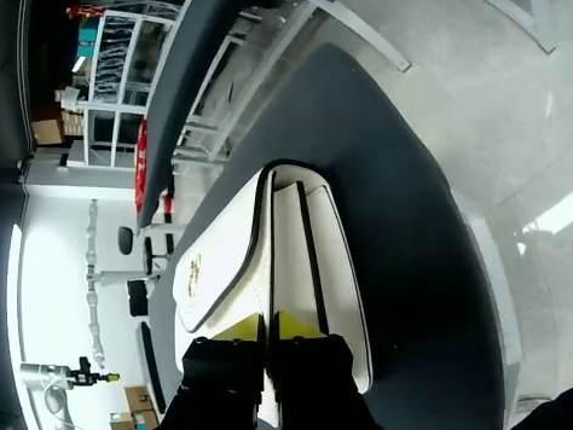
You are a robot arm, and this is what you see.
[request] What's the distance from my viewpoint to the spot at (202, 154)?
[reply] 199.6 centimetres
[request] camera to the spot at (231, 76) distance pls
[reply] 223.9 centimetres
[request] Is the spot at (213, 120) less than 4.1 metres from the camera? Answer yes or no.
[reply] yes
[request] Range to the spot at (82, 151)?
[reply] 284.8 centimetres
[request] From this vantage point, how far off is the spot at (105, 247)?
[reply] 287.3 centimetres
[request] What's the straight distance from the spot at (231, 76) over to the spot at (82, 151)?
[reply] 260.0 centimetres
